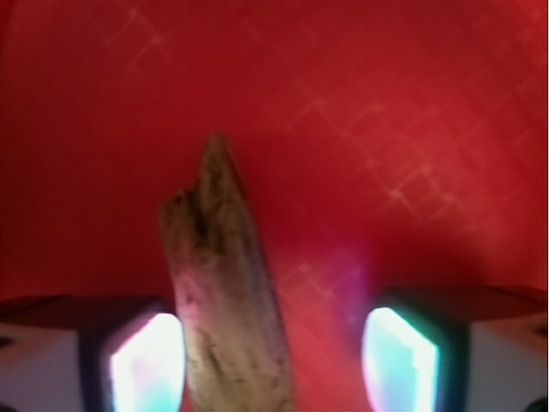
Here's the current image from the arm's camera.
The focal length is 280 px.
how far is the spot at pixel (x=460, y=74) from the spot at pixel (x=99, y=90) in real life
Answer:
As the crow flies, the spot at pixel (x=99, y=90) to the spot at pixel (x=460, y=74) is 101 mm.
how far is the spot at pixel (x=461, y=240) from the spot at pixel (x=294, y=184) in real life
Answer:
As the crow flies, the spot at pixel (x=294, y=184) to the spot at pixel (x=461, y=240) is 50 mm.
how far is the spot at pixel (x=330, y=81) from the spot at pixel (x=312, y=244) in real life
Answer:
As the crow flies, the spot at pixel (x=312, y=244) to the spot at pixel (x=330, y=81) is 45 mm.
Tell me how far into the scene the spot at pixel (x=355, y=130) sits, measured from the camera.
Answer:
The picture puts the spot at pixel (x=355, y=130) at a depth of 76 mm.
What distance separates the spot at pixel (x=294, y=184) from the camera?
Answer:
From the viewpoint of this photo, the spot at pixel (x=294, y=184) is 79 mm away.
At what distance from the camera does the spot at pixel (x=460, y=74) appear?
Answer:
Along the camera's viewing axis, the spot at pixel (x=460, y=74) is 70 mm out.
